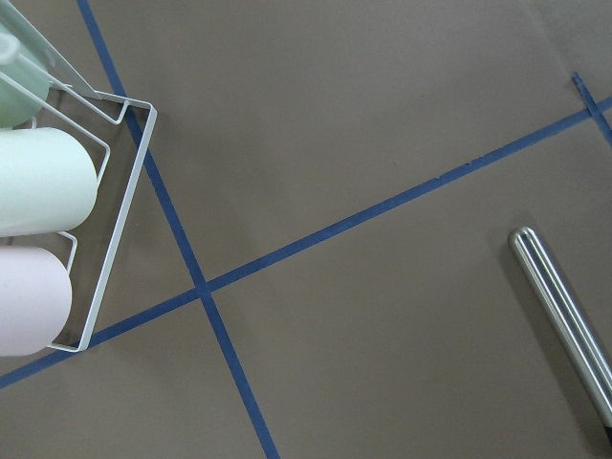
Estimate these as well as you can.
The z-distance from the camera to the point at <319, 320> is 39 centimeters.
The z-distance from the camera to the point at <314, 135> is 41 centimeters.
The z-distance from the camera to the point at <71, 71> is 38 centimeters.
